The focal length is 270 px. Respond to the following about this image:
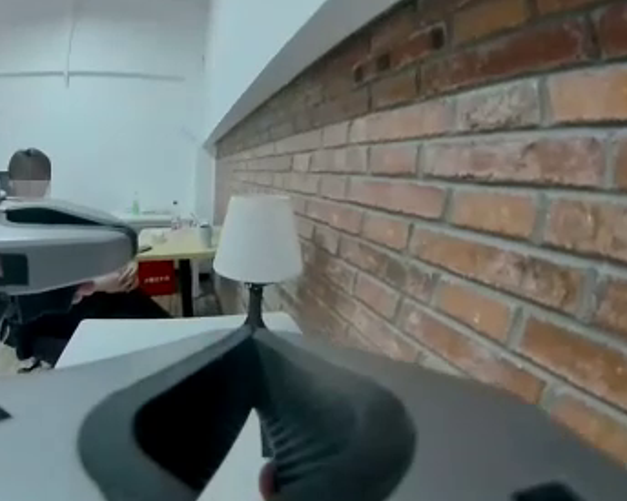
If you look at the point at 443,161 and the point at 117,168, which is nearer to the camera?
the point at 443,161

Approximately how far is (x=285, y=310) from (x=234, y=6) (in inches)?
47.94

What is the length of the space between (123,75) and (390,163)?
8.233 ft

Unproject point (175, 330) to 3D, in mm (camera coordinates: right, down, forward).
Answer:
(-346, 220, 656)

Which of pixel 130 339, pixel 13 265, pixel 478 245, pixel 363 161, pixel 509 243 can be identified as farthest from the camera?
pixel 130 339

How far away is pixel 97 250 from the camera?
0.124m

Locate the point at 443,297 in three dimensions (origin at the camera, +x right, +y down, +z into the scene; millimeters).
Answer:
(175, 67, 366)

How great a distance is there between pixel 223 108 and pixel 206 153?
1.239 meters

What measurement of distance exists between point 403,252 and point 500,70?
28.0 cm

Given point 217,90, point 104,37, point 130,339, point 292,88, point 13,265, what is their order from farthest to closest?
1. point 104,37
2. point 217,90
3. point 292,88
4. point 130,339
5. point 13,265

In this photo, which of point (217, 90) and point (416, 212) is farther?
point (217, 90)

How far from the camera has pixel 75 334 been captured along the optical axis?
53.1 centimetres

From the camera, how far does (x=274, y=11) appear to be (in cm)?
45.4

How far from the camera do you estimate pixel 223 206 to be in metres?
1.821

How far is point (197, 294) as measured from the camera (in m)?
2.275

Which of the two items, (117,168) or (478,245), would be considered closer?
(478,245)

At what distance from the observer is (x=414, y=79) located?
358 mm

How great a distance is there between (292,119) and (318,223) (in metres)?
0.346

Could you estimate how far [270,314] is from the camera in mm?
814

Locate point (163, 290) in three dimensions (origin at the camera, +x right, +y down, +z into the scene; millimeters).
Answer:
(-1204, 367, 2045)

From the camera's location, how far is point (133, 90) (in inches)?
69.22

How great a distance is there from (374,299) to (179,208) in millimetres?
2167

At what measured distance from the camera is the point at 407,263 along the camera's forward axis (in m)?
0.423
